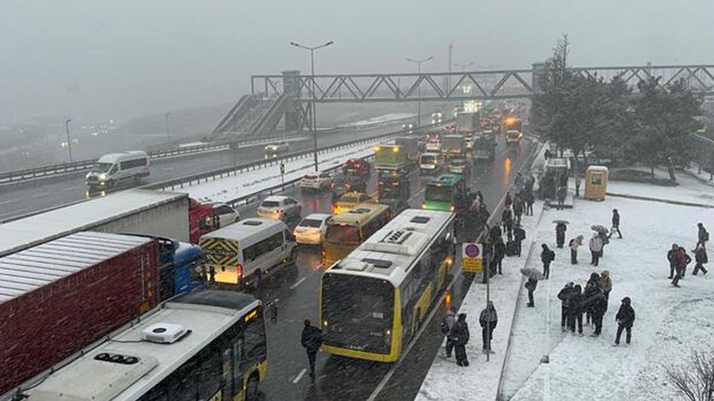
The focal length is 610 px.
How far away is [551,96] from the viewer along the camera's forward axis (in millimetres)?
56312

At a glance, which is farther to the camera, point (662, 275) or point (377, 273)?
point (662, 275)

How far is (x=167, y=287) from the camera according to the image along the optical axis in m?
16.7

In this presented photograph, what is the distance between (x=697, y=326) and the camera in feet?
61.4

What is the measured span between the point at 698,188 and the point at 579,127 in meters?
10.1

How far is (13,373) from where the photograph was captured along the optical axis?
33.7 ft

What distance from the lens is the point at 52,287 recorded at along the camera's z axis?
11.2m

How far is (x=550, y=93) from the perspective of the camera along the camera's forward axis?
57656mm

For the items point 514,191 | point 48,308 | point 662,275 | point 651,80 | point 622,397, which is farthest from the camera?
point 651,80

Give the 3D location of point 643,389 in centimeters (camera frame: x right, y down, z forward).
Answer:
(695, 461, 1492)

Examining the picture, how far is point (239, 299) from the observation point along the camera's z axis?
1345 cm

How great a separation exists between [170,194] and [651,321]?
16.4m

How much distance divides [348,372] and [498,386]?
380 cm

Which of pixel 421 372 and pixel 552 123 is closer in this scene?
pixel 421 372

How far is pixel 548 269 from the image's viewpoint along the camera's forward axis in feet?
76.0

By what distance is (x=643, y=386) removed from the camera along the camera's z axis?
15.1 metres

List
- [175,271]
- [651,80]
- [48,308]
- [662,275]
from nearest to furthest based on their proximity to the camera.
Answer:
[48,308] → [175,271] → [662,275] → [651,80]

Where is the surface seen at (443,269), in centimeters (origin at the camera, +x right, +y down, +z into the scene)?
(310, 249, 2211)

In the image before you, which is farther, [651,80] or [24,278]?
[651,80]

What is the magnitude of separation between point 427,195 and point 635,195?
1780 centimetres

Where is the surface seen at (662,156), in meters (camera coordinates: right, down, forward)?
(23.87, -3.45, 47.94)

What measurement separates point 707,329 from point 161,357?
1606 cm

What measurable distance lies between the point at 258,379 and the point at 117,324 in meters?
3.41
